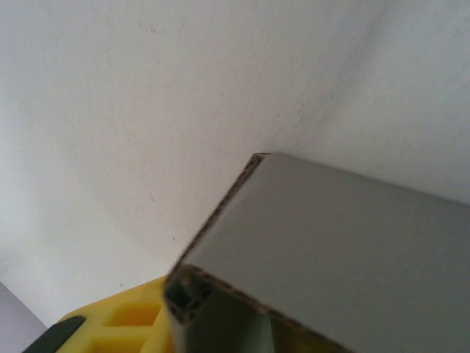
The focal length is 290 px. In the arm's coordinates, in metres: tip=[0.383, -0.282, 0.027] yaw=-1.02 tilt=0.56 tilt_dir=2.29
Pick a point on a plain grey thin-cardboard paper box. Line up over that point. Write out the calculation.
Plain grey thin-cardboard paper box: pixel (273, 268)
Going straight down, the gripper lands at: (251, 265)
Error right in the picture ≈ 0.019 m
Error up in the picture ≈ 0.039 m
Picture right, in the arm's axes = (cos(yaw), sin(yaw)) = (cos(-1.02), sin(-1.02)) = (0.523, -0.852)
Picture up, in the arm's axes = (-sin(yaw), cos(yaw)) = (0.852, 0.523)
Move = error right · picture right + error up · picture up = 0.019 · (0.523, -0.852) + 0.039 · (0.852, 0.523) = (0.043, 0.004) m
Target = tip + move = (0.383, -0.282) + (0.043, 0.004) = (0.426, -0.278) m
Distance to move = √(0.043² + 0.004²) = 0.043 m
Lined up before the move (within 0.02 m)? 0.043 ≥ 0.02, so no
